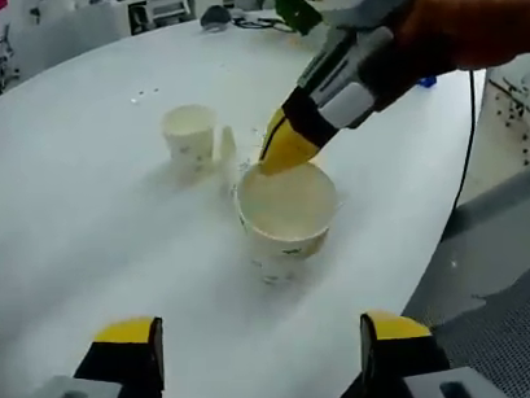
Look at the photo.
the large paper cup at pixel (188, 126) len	9.4 cm.
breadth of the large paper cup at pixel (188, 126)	5.7 cm.
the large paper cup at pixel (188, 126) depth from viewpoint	31.4 cm.
